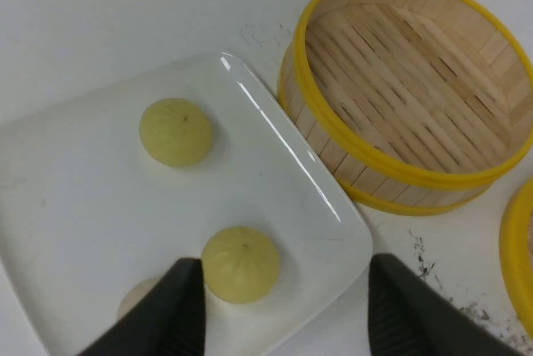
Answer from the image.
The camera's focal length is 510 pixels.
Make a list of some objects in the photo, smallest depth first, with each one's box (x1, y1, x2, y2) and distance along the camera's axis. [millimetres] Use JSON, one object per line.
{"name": "yellow-green round dumpling", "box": [201, 226, 280, 303], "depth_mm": 342}
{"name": "yellow-green round dumpling", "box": [139, 98, 213, 168], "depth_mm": 381}

